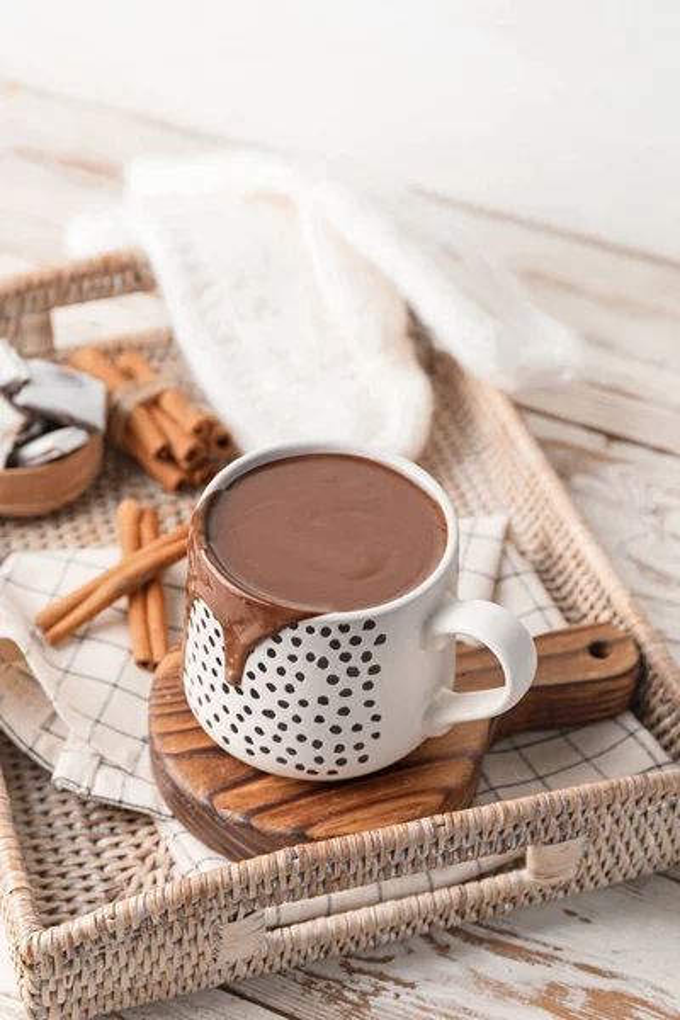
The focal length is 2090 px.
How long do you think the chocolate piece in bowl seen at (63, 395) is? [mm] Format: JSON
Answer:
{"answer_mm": 34}
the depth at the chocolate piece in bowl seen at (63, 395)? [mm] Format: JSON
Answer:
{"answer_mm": 845}
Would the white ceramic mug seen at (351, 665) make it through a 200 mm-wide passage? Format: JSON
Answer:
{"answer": true}
